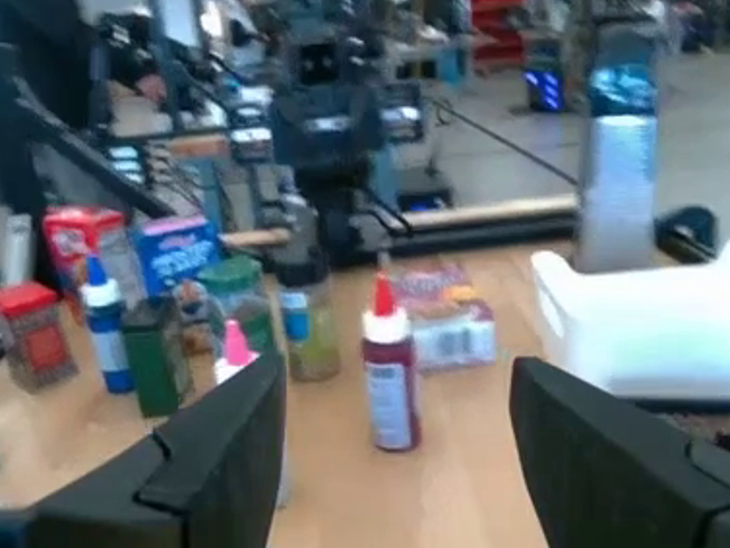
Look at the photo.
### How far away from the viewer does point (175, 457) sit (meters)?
0.068 m

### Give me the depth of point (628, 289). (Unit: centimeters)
52.0 cm

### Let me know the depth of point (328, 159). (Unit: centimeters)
56.6 cm

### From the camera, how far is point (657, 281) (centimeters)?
51.8 cm

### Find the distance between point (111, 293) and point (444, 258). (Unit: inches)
15.6 in

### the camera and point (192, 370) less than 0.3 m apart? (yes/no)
no

